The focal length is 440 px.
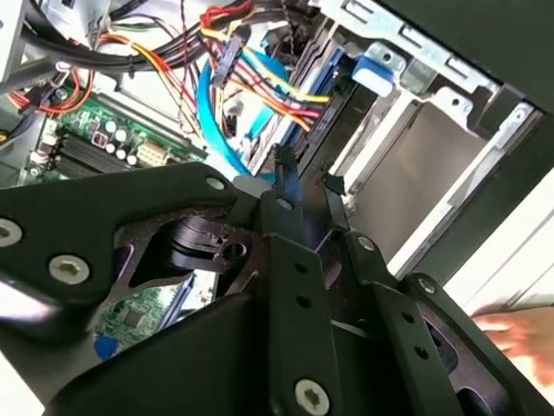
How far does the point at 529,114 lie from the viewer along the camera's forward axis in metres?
0.181

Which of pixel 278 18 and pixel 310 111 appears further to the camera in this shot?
pixel 278 18

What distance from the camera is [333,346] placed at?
76mm

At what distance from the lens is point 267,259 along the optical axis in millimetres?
92

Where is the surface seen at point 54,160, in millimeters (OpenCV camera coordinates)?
(-178, -38, 350)

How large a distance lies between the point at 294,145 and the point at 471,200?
8.3 cm

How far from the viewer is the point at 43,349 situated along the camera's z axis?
0.216ft

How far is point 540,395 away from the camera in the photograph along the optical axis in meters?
0.094

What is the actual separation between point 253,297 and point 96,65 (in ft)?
0.773

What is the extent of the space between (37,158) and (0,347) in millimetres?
315

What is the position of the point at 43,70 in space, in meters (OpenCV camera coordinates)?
(-0.156, -0.092, 0.292)

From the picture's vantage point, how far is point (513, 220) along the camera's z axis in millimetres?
389

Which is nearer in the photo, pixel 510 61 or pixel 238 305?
pixel 238 305

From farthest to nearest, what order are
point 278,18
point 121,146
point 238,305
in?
point 121,146 → point 278,18 → point 238,305

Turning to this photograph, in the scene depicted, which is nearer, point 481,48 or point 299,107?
point 481,48

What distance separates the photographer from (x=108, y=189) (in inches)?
3.51

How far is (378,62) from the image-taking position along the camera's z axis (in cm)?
18.3

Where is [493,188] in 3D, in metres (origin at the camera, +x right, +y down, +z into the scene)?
(0.094, -0.008, 0.190)

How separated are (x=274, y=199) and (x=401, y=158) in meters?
0.225

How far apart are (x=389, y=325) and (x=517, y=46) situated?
0.132 metres

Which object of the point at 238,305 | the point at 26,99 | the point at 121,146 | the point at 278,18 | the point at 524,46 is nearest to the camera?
the point at 238,305

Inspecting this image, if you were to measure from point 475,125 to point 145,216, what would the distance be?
148mm

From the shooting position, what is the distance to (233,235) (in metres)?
0.112
